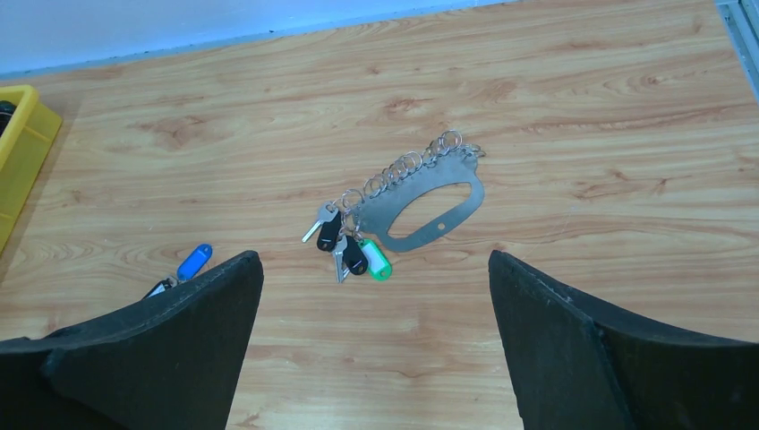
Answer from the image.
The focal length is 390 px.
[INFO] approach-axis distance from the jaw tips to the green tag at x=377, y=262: 13.3 cm
